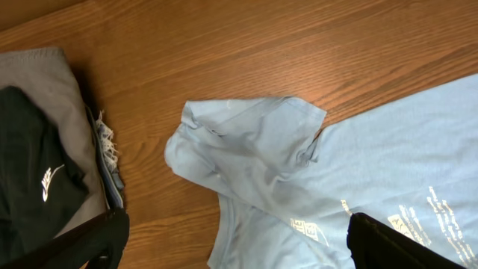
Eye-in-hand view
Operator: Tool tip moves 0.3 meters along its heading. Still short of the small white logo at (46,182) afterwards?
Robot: No.
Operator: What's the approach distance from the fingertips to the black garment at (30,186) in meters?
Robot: 0.158 meters.
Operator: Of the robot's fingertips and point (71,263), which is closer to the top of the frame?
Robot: The robot's fingertips.
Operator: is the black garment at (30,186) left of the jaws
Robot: Yes.
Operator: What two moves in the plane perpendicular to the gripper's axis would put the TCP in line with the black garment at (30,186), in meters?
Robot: Left 0.248 meters, down 0.108 meters.
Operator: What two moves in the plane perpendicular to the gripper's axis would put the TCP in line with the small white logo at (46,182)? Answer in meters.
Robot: Left 0.226 meters, down 0.102 meters.
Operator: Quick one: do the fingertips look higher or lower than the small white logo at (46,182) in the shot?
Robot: Lower.
